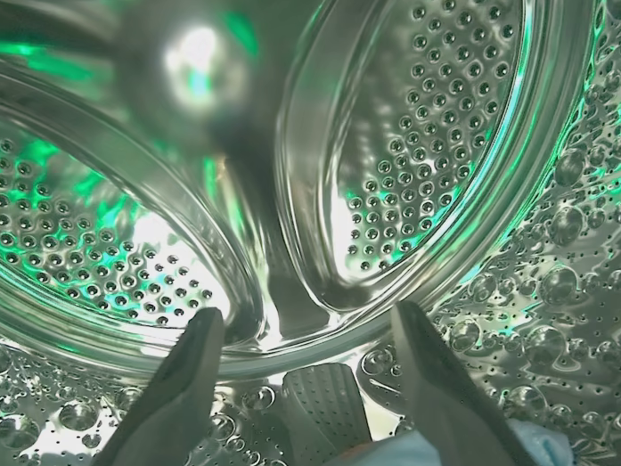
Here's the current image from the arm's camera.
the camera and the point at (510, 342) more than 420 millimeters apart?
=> No.
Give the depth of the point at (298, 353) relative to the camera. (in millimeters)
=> About 370 millimeters.
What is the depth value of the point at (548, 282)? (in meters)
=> About 0.275 meters.
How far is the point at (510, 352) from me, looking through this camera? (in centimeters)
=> About 27.5 centimeters.
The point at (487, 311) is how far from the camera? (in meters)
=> About 0.306 meters.
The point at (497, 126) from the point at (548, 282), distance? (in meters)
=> About 0.113 meters.
